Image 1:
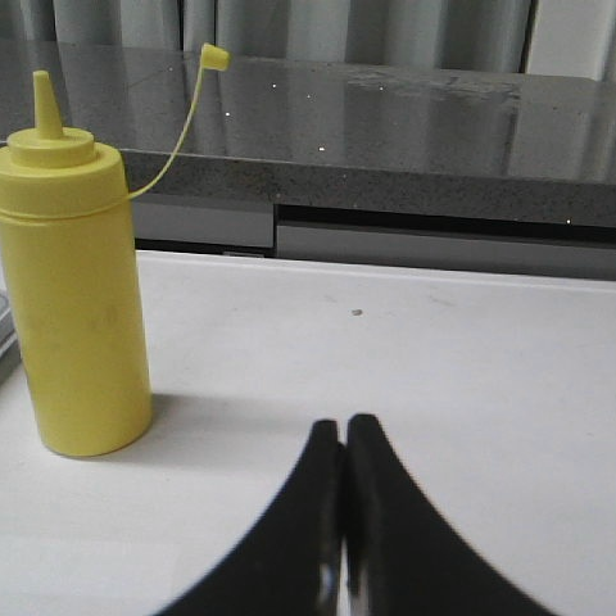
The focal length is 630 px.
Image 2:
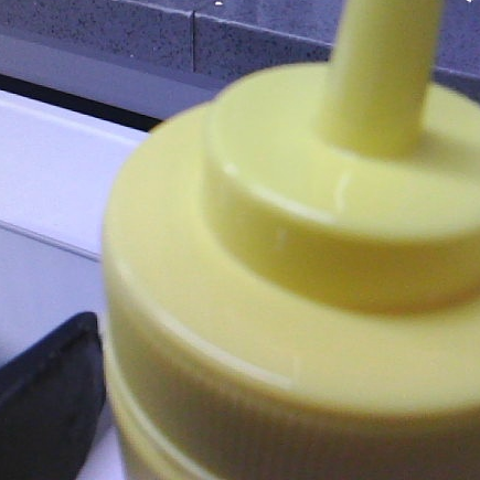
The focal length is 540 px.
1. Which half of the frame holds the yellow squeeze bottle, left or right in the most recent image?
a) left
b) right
b
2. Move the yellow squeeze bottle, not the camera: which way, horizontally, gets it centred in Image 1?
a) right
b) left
a
